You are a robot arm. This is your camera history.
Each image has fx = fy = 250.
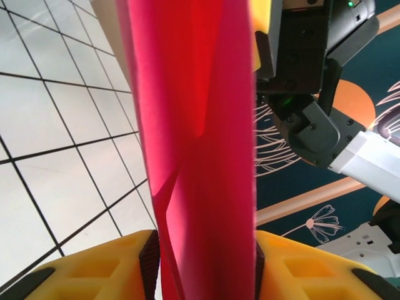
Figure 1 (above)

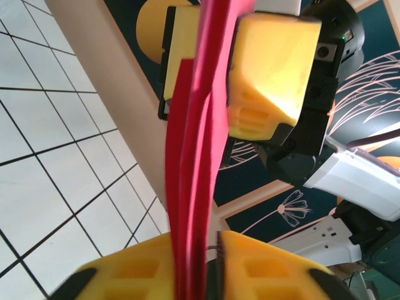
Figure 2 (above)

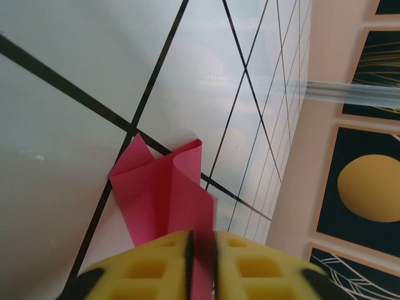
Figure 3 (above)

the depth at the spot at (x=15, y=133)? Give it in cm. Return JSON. {"answer_cm": 6.3}
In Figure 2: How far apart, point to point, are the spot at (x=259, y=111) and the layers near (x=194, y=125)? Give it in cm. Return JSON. {"answer_cm": 3.5}
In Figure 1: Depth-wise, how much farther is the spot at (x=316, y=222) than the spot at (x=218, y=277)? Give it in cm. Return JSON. {"answer_cm": 62.3}
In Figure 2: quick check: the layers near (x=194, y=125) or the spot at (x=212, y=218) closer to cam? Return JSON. {"answer": "layers near (x=194, y=125)"}
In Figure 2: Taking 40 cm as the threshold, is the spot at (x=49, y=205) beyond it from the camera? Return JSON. {"answer": false}
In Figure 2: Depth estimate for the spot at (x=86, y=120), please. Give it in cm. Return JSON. {"answer_cm": 50.2}
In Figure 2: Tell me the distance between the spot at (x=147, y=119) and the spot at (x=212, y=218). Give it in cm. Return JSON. {"answer_cm": 34.9}
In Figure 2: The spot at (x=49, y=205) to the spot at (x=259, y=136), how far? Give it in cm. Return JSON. {"answer_cm": 31.6}
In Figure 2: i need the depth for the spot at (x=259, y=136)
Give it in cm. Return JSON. {"answer_cm": 10.7}
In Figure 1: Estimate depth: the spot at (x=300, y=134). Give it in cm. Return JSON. {"answer_cm": 23.5}
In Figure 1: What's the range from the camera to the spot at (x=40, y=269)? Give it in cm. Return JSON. {"answer_cm": 6.5}
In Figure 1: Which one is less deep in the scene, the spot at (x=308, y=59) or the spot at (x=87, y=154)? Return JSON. {"answer": "spot at (x=308, y=59)"}
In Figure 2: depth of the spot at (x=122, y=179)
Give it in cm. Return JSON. {"answer_cm": 52.8}
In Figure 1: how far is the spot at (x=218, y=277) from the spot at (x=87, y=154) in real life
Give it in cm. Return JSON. {"answer_cm": 33.8}
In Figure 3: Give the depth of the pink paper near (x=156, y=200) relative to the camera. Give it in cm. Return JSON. {"answer_cm": 11.7}
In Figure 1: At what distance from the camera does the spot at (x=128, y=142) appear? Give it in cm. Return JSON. {"answer_cm": 49.4}
